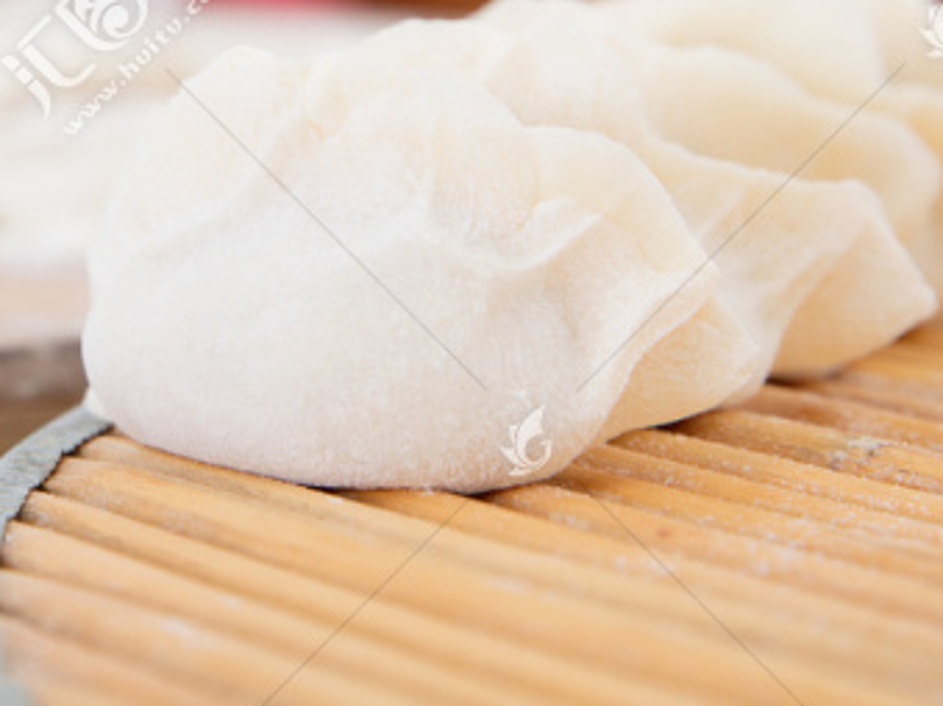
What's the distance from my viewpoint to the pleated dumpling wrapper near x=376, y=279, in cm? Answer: Around 35.8 cm.
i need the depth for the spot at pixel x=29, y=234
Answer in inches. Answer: It's roughly 17.8 in from the lens.
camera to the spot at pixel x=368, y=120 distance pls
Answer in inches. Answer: 14.3 in or so.
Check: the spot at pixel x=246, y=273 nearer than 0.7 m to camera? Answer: Yes.
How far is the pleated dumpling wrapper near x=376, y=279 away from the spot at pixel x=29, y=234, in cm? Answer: Around 10.2 cm.
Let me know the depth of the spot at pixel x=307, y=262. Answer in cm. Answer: I'd estimate 36.0 cm.
